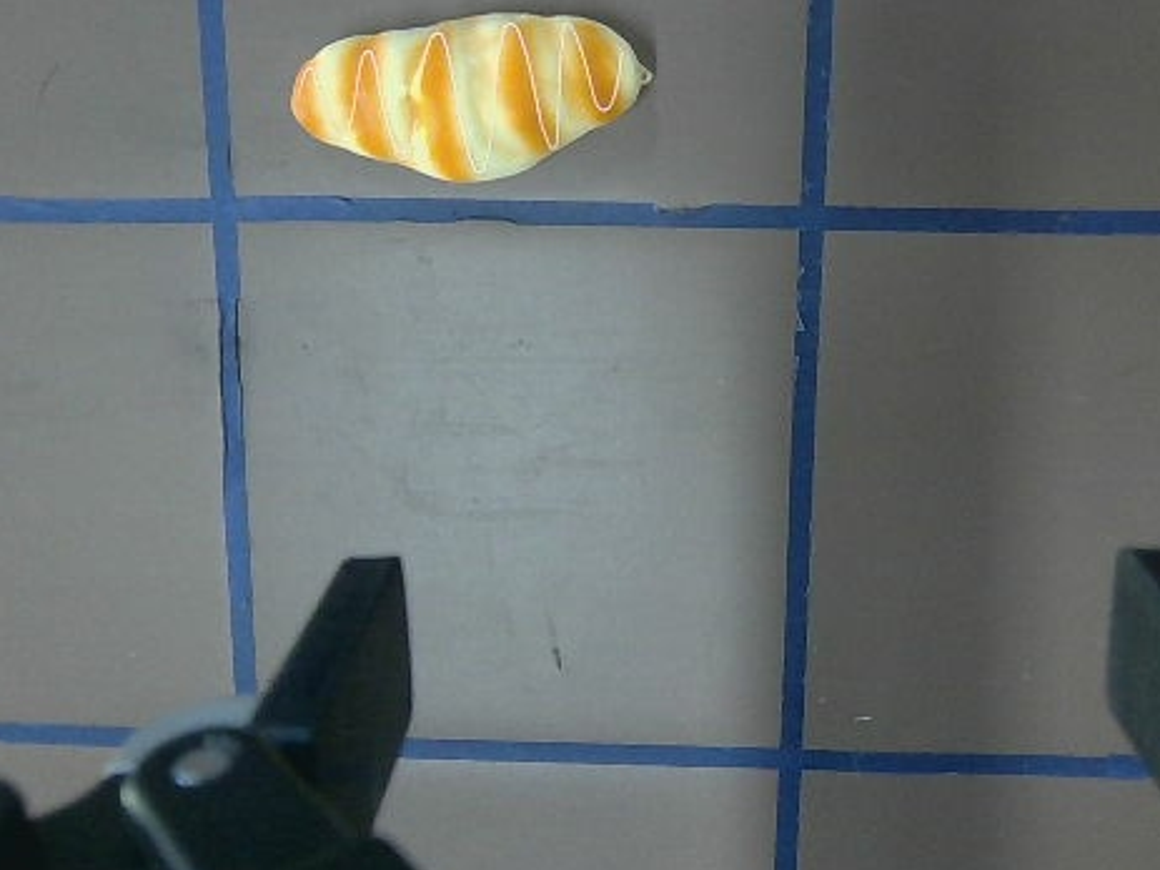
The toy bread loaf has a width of 5.9 cm.
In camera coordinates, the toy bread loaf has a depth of 43.2 cm.
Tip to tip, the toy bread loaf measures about 13.2 cm.
